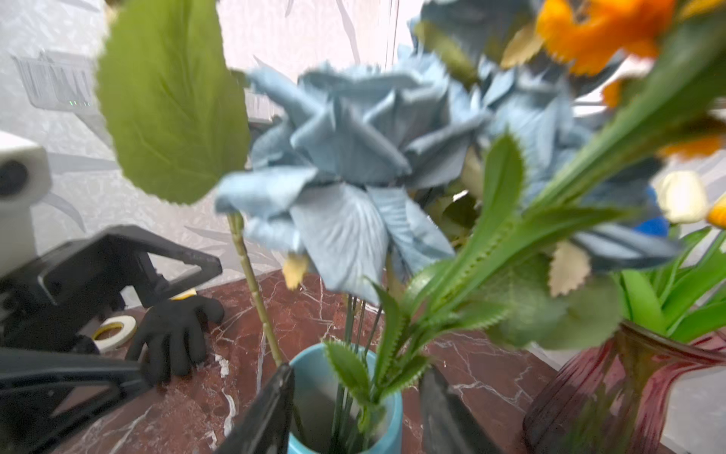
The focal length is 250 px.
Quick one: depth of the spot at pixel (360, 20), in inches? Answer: About 25.0 in.
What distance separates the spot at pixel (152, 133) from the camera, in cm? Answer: About 8.9 cm.
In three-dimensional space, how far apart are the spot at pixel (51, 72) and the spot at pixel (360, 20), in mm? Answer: About 601 mm.
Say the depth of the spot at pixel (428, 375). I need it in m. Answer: About 0.085 m.
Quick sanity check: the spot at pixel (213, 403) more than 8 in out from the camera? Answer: Yes.
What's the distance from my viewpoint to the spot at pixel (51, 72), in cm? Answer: About 40.0 cm.
